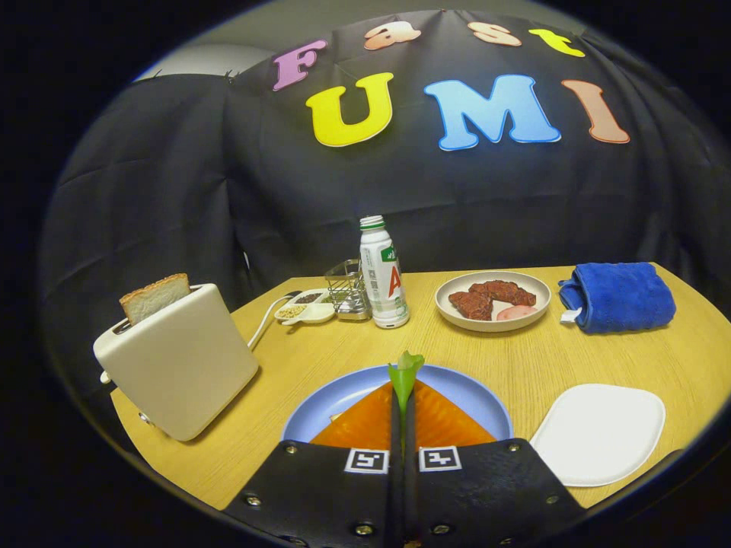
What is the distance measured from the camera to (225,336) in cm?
28.6

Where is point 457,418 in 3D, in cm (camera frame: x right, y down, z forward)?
(3.8, 7.3, 8.7)

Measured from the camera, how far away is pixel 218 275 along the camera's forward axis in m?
0.912

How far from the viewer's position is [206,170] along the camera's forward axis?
821 millimetres

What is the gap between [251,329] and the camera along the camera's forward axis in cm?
50.2

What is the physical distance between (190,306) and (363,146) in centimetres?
69.5

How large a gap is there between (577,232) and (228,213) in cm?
129.0

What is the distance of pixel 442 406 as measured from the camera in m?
0.099

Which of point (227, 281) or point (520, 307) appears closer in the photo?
point (520, 307)

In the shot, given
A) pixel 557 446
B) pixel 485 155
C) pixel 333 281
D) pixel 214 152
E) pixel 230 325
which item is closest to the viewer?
pixel 557 446

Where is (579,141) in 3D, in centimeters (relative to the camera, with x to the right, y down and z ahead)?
(58.3, -45.6, 40.6)

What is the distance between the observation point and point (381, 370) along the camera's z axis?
0.867ft

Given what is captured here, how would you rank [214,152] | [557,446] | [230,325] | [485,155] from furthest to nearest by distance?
1. [214,152]
2. [485,155]
3. [230,325]
4. [557,446]

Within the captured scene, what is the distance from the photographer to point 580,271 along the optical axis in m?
0.303

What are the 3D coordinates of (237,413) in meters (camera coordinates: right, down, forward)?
(-0.179, 0.205, 0.249)

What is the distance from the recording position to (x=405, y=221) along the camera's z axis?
71.2 cm

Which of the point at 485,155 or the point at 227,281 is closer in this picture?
the point at 485,155

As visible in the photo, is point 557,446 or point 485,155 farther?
point 485,155

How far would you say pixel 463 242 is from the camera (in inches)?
26.18

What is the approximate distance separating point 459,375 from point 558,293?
0.330 m

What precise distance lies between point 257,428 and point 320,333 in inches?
9.49

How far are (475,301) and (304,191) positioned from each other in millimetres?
691

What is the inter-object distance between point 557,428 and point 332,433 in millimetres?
203
